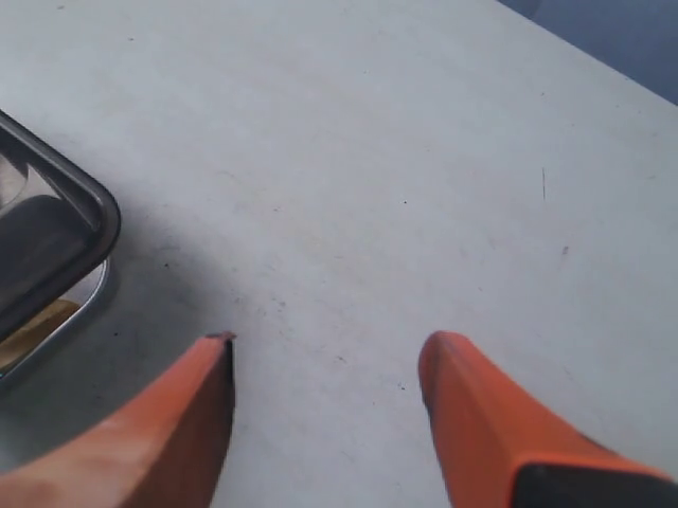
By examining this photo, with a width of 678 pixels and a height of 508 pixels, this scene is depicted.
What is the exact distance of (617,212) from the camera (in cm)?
43.1

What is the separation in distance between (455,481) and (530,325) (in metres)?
0.320

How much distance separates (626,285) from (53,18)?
1.663ft

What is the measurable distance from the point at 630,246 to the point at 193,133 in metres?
0.361

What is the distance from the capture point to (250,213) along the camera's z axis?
0.400 metres

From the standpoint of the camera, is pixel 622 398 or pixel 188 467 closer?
pixel 188 467

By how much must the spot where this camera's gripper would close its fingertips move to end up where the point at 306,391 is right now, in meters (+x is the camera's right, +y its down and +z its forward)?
(-0.021, 0.080, 0.248)

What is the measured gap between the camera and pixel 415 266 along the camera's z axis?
1.317 feet

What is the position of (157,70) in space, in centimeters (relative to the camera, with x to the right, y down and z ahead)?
(-14.6, -13.1, 42.6)

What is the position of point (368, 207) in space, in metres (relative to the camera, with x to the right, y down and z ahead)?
(0.024, -0.019, 0.411)

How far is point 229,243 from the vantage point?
0.392 meters

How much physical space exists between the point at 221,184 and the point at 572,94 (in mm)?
310

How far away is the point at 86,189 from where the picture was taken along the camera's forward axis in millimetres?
306

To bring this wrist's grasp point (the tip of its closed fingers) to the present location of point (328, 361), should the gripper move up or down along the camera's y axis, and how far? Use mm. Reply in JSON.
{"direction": "down", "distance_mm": 61}

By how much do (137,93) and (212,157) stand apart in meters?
0.080

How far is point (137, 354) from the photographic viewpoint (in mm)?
364

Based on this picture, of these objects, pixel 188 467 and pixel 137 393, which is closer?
pixel 188 467

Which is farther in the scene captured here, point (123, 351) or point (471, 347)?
point (123, 351)

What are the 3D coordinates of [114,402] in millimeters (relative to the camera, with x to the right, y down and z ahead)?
(-150, 115, 354)

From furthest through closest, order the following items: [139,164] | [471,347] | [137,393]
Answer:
[139,164] > [137,393] > [471,347]

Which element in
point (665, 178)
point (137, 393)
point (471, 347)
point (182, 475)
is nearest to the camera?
point (182, 475)

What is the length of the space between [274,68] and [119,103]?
0.127 metres

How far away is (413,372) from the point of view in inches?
14.93

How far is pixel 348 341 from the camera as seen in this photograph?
381 mm

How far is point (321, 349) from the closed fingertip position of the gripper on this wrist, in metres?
0.263

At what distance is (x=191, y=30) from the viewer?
43.9 centimetres

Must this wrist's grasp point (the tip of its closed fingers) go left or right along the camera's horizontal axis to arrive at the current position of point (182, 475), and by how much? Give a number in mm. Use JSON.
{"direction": "left", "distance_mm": 24}
